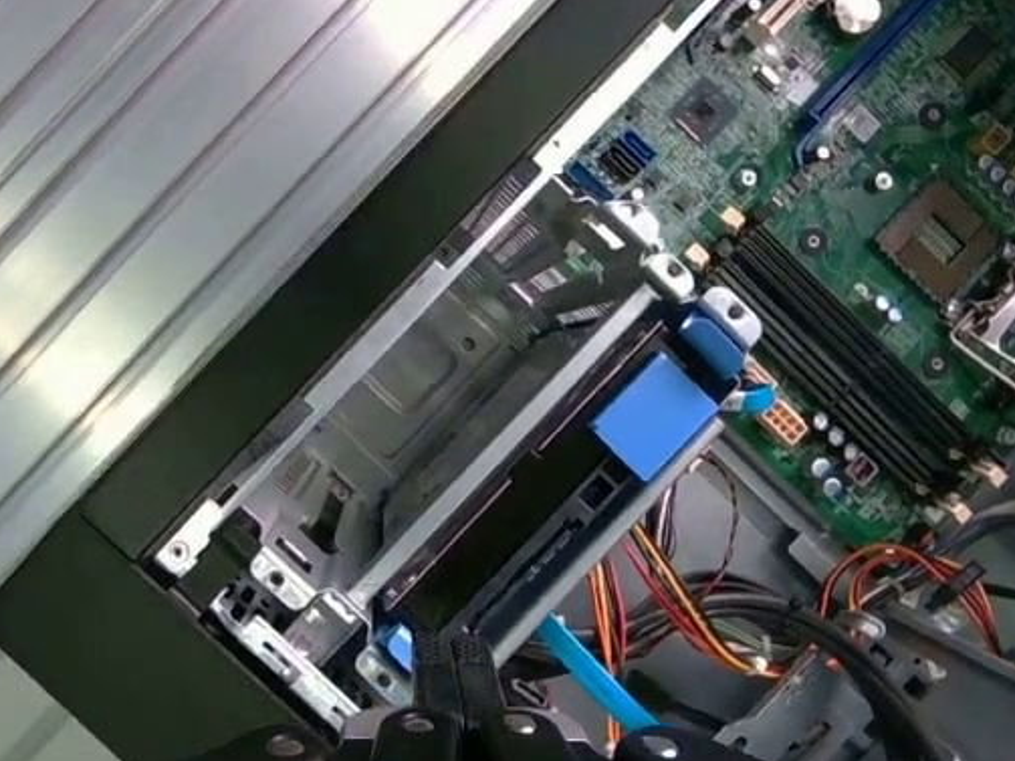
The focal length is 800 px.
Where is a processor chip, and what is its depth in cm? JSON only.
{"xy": [937, 239], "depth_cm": 33.8}
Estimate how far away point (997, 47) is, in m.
0.339
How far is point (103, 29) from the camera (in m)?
0.351
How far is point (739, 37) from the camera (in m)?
0.337
